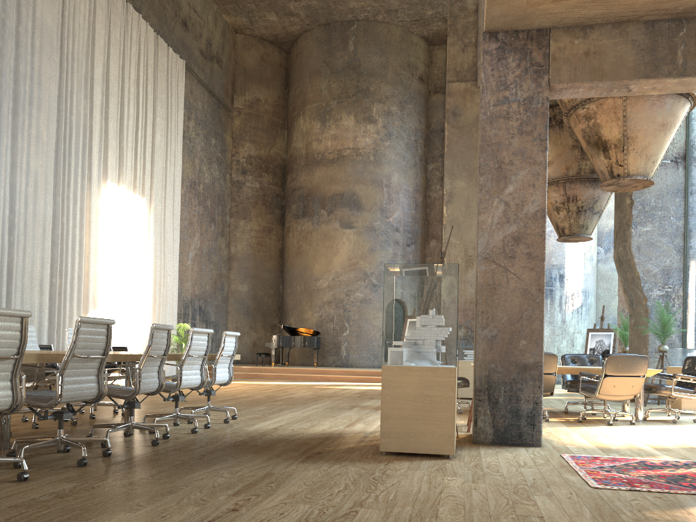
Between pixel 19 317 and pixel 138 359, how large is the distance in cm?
174

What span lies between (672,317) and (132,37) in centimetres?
1311

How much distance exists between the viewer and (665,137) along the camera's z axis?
980 centimetres

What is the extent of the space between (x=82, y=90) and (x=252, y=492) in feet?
38.3

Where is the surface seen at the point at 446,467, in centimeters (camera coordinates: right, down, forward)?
(71, 149, 429)

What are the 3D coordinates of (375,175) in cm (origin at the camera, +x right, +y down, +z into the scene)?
(90, -272, 2027)

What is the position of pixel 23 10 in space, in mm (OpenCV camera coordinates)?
(-5649, -4305, 11343)

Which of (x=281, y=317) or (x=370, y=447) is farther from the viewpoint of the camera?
(x=281, y=317)

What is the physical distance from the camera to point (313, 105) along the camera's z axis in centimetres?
2107

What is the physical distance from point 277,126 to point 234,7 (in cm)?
390

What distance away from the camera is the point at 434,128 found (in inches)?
865

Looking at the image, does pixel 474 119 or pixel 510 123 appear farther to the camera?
pixel 474 119

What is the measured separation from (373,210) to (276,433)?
14648mm

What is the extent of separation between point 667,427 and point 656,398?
3605 mm

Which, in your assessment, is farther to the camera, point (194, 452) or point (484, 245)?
point (484, 245)

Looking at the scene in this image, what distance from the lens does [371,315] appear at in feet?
64.2

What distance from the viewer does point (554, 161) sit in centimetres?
1427

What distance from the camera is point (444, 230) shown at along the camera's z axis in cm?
1285

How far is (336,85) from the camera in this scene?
20.8 metres

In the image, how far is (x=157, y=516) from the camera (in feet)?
9.27

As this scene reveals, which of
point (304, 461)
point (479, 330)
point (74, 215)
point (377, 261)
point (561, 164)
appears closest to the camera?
point (304, 461)

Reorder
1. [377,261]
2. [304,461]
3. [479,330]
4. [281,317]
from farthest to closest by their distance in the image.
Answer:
[281,317], [377,261], [479,330], [304,461]

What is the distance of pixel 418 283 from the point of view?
1991 inches
